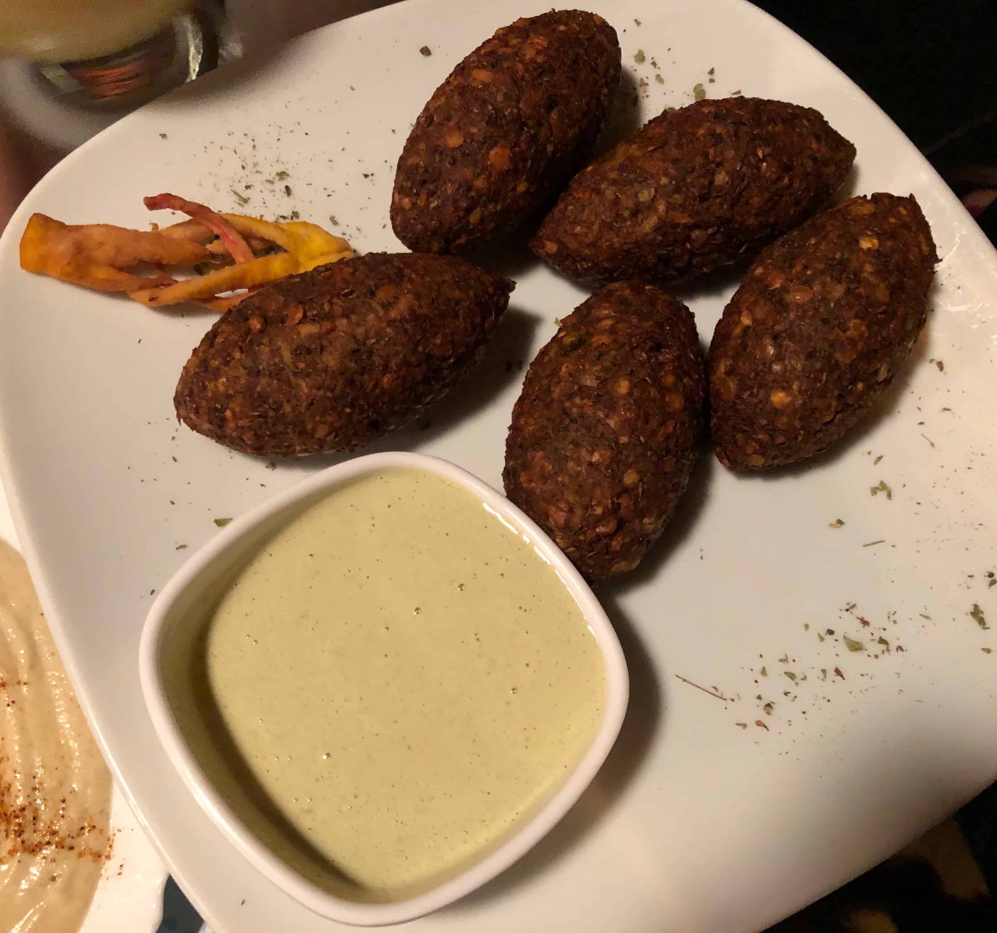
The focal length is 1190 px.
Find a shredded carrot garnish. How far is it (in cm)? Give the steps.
Position in the image: (179, 248)
Endpoints: (21, 254), (350, 254)
Apparent span = 350 - 21 = 329 px
Physical span: about 6.8 cm
Depth = focal length * physical span / apparent span = 1190 * 6.8 / 329 = 24.6 cm
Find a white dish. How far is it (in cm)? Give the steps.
Position in the image: (238, 552)
Endpoints: (167, 588), (581, 791)
Apparent span = sqrt((581 - 167)^2 + (791 - 588)^2) = 461 px
Physical span: about 8.3 cm
Depth = focal length * physical span / apparent span = 1190 * 8.3 / 461 = 21.4 cm
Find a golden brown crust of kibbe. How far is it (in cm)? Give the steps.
Position in the image: (338, 352)
Endpoints: (176, 415), (511, 289)
Apparent span = sqrt((511 - 176)^2 + (415 - 289)^2) = 358 px
Physical span: about 6.8 cm
Depth = focal length * physical span / apparent span = 1190 * 6.8 / 358 = 22.6 cm
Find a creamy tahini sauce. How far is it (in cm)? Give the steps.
Position in the image: (403, 678)
Endpoints: (358, 480), (448, 869)
Apparent span = sqrt((448 - 358)^2 + (869 - 480)^2) = 399 px
Physical span: about 7.2 cm
Depth = focal length * physical span / apparent span = 1190 * 7.2 / 399 = 21.5 cm
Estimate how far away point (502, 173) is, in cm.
23.2
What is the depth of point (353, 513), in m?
0.224
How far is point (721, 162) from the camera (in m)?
0.231
